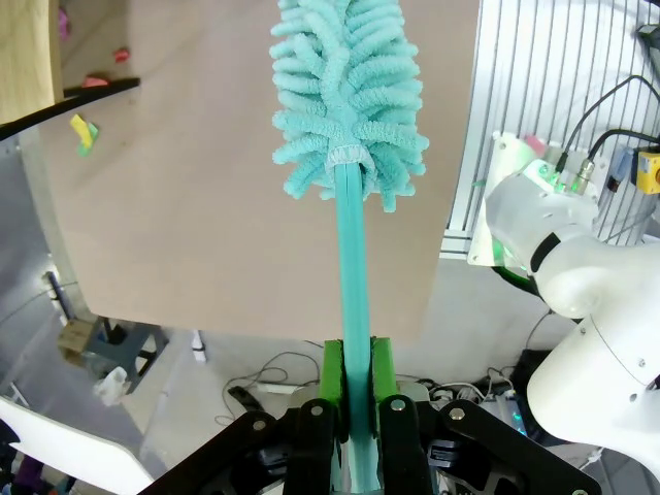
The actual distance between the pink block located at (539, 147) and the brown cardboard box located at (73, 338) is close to 235 centimeters.
